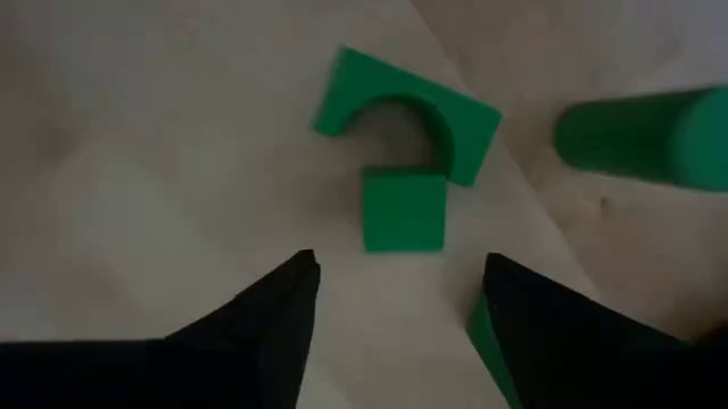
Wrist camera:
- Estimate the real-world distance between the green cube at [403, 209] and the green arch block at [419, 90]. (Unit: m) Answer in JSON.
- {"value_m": 0.040}
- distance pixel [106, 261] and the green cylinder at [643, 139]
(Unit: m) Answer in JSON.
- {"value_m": 0.208}
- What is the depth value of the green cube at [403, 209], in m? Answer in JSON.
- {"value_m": 0.129}
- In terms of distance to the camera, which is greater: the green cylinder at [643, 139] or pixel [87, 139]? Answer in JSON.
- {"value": "pixel [87, 139]"}
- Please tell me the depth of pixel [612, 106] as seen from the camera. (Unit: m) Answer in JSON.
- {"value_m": 0.129}
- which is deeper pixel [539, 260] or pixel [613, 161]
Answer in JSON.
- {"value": "pixel [539, 260]"}
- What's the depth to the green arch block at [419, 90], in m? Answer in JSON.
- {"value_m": 0.118}
